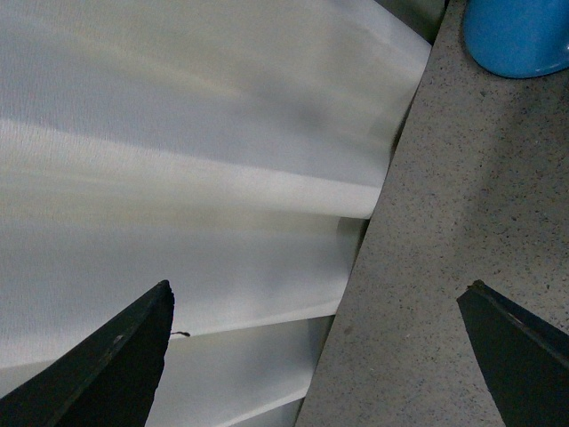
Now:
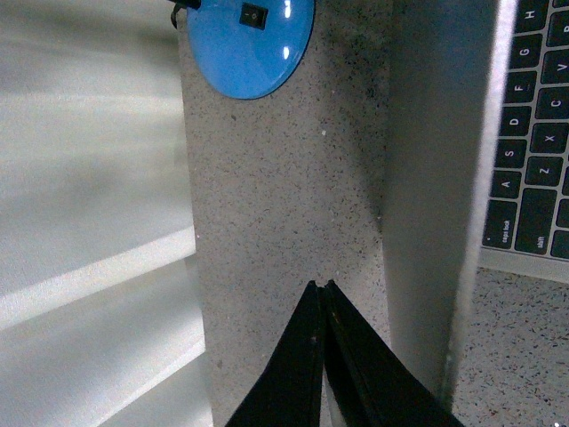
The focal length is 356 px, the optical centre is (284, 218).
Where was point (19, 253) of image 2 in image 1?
[269, 139]
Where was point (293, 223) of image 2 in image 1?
[516, 209]
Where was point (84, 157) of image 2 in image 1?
[333, 86]
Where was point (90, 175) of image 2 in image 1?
[328, 104]
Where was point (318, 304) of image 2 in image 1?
on the gripper
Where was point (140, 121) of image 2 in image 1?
[384, 73]
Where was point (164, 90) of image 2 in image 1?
[417, 53]
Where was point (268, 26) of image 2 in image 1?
out of view
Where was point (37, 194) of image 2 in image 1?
[292, 100]
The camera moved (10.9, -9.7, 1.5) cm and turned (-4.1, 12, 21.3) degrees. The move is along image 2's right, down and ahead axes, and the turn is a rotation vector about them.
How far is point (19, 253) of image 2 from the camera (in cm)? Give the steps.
Match in image 1: (269, 139)
Lens distortion: small
Corrected for the turn = (269, 139) rotated by (4.1, -12, -21.3) degrees = (159, 134)
Shift in x = 159 − 19 = 140 px
Pixels from centre = 159 − 284 = -125 px
Depth = (focal length × move right − pixels from centre × move ahead) ÷ shift = (356 × 10.9 − (-125) × 1.5) ÷ 140 = (3880.4 − (-187.5)) ÷ 140 = 4067.9 ÷ 140 = 29.1 cm
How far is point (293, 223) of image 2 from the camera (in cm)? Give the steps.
Match in image 1: (516, 209)
Lens distortion: small
Corrected for the turn = (516, 209) rotated by (4.1, -12, -21.3) degrees = (404, 123)
Shift in x = 404 − 293 = 111 px
Pixels from centre = 404 − 284 = 120 px
Depth = (focal length × move right − pixels from centre × move ahead) ÷ shift = (356 × 10.9 − 120 × 1.5) ÷ 111 = (3880.4 − 180) ÷ 111 = 3700.4 ÷ 111 = 33.3 cm
